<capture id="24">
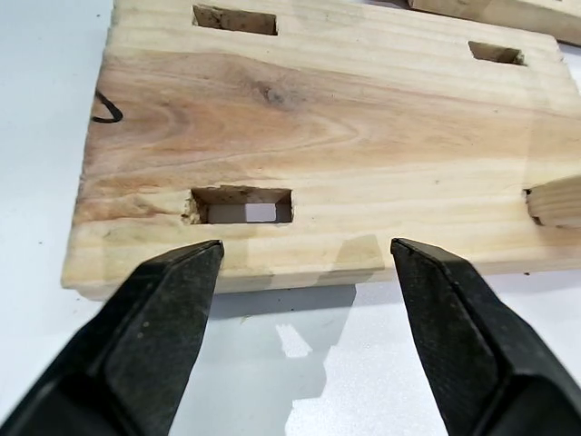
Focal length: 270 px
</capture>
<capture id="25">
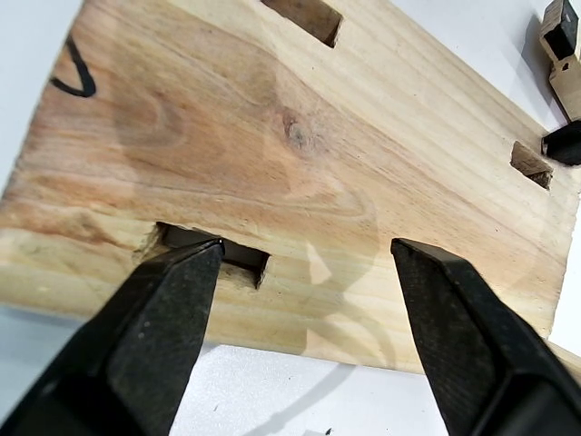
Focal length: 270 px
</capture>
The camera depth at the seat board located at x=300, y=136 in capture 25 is 11.1 cm.
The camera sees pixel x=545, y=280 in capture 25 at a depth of 16.4 cm.
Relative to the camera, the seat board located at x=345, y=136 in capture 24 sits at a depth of 12.7 cm.
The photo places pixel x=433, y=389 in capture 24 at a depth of 7.3 cm.
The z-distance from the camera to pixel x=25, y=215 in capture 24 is 11.9 cm.
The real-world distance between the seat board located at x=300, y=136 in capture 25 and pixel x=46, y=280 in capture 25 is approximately 9.6 cm.
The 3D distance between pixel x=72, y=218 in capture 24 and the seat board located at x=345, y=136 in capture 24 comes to 11.3 cm.
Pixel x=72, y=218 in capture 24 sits 9.9 cm from the camera.
